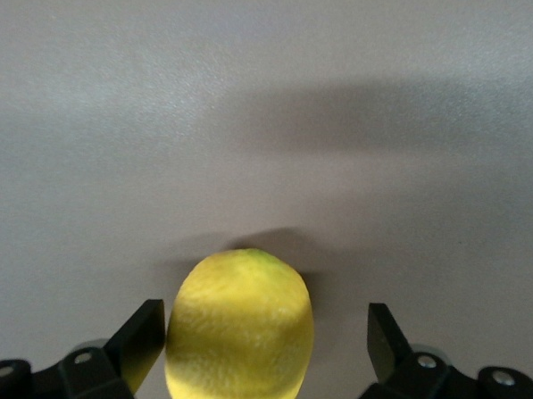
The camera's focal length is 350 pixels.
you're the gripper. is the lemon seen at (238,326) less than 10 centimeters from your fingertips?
Yes
